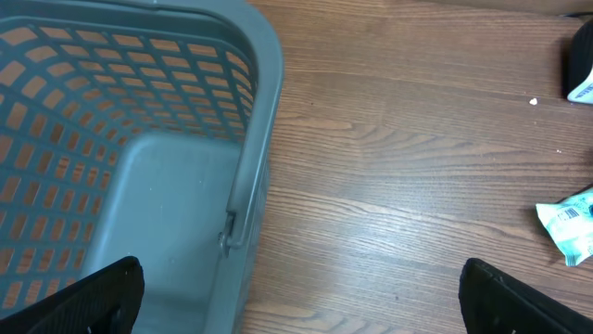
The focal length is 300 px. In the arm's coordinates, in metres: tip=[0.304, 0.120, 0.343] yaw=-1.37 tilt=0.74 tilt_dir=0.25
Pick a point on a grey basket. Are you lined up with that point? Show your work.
Grey basket: at (141, 80)
Going straight down, the gripper lands at: (307, 259)
Gap right in the image ≈ -0.177 m
Gap up in the image ≈ 0.184 m
Image right, in the arm's axes = (cos(yaw), sin(yaw)) = (cos(-1.37), sin(-1.37)) = (0.199, -0.980)
Image up, in the arm's axes = (-sin(yaw), cos(yaw)) = (0.980, 0.199)
Move = gap right × image right + gap up × image up = -0.177 × (0.199, -0.980) + 0.184 × (0.980, 0.199) = (0.145, 0.210) m
New position = tip + move = (0.304, 0.120) + (0.145, 0.210) = (0.449, 0.330) m
Length of the move = √(0.145² + 0.210²) = 0.255 m
Lined up (within 0.02 m)? 0.255 ≥ 0.02, so no
